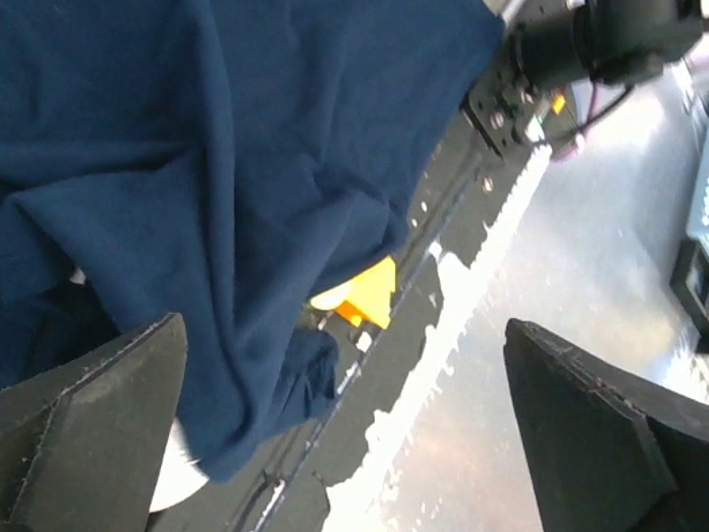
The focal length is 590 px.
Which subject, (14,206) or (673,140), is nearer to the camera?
(14,206)

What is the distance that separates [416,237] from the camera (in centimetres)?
43.5

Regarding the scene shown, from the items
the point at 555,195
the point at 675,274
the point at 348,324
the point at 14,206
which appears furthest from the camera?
the point at 675,274

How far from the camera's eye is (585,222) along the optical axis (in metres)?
0.588

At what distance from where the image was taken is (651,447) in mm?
76

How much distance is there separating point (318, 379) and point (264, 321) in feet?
0.328

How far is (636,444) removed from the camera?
80mm

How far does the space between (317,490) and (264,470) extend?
0.141ft

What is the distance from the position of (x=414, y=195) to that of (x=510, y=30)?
0.191 meters

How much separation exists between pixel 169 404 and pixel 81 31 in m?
0.230

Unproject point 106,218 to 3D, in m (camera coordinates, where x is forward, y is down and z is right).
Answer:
(0.219, -0.018, -0.094)

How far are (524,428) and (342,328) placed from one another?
263mm

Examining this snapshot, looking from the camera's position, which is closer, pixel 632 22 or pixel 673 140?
pixel 632 22

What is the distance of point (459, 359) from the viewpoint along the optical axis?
46.2cm

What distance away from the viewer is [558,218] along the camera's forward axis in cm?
55.7

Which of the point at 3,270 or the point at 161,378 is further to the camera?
the point at 3,270

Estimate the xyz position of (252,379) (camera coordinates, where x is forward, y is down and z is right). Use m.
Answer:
(0.219, 0.042, -0.038)

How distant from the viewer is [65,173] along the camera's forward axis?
0.818ft

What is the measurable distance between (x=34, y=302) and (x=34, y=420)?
0.204 metres

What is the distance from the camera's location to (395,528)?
41.5cm

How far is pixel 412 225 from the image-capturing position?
43.3cm

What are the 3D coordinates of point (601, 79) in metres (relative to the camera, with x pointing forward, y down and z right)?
(0.456, -0.148, 0.195)

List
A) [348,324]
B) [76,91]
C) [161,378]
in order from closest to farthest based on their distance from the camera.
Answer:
1. [161,378]
2. [76,91]
3. [348,324]
